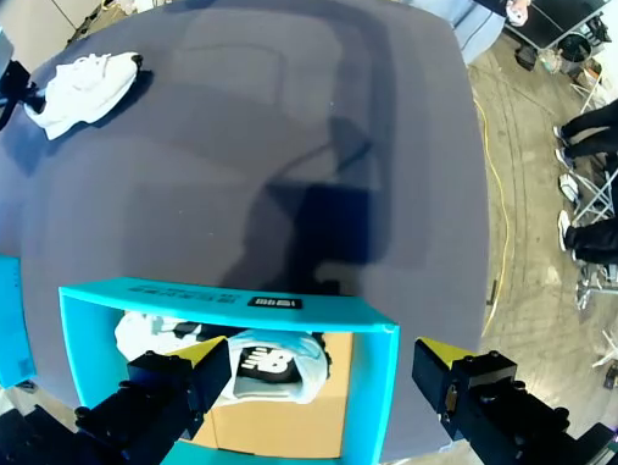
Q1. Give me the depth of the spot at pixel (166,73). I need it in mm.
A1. 358 mm

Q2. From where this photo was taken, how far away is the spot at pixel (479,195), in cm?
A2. 36.9 cm

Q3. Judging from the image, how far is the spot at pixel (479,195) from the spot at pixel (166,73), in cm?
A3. 60.3 cm

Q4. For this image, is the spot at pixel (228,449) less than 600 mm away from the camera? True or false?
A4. true

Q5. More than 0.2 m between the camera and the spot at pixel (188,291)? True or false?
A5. true

